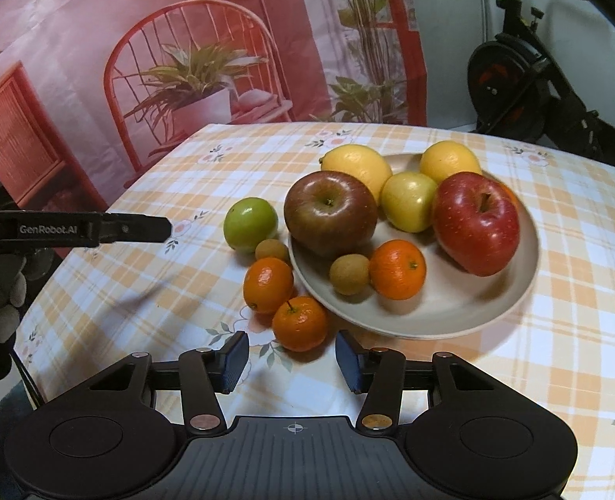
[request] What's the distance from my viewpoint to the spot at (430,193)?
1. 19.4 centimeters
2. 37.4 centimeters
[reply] 1
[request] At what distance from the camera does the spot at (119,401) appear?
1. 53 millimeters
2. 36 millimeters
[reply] 1
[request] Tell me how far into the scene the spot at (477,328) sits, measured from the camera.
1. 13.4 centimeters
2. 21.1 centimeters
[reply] 1
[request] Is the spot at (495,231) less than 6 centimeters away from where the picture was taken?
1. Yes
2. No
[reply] 2
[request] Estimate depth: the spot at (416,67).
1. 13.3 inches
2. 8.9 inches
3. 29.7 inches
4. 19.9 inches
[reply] 3
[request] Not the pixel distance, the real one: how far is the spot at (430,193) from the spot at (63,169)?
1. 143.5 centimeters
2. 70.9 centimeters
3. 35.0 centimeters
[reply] 2
